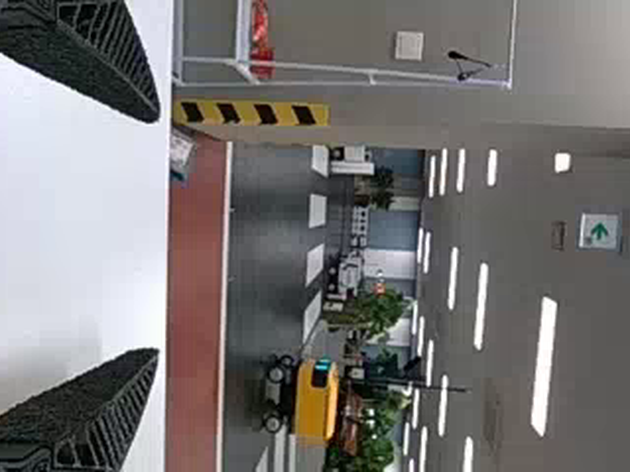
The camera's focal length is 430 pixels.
Prompt: What depth would a depth sensor at the camera report for pixel (473, 238)? Give it in m.
Response: 7.20 m

Prompt: Compute the depth of pixel (182, 179) in camera coordinates. Give it in m.
Response: 2.13 m

Prompt: Pixel (16, 124) and pixel (81, 199): how much farther off is the second one? Give it in m.
Response: 0.07 m

Prompt: Roughly how far is pixel (479, 303) from pixel (188, 85) in the actual scene? Give it in m.
Response: 5.47 m

